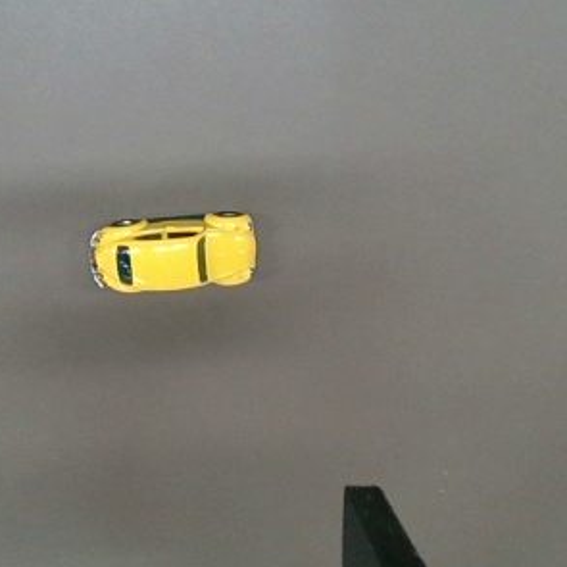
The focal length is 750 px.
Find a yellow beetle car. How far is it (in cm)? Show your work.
Pixel: (160, 252)
Edges: (90, 259), (257, 246)
Span in the image = sqrt((257 - 90)^2 + (259 - 246)^2) = 168 px
Physical span: about 10.9 cm
Distance = focal length * physical span / span in the image = 750 * 10.9 / 168 = 48.7 cm
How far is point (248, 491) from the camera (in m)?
0.550
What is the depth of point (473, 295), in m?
0.522
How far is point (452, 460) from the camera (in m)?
0.551
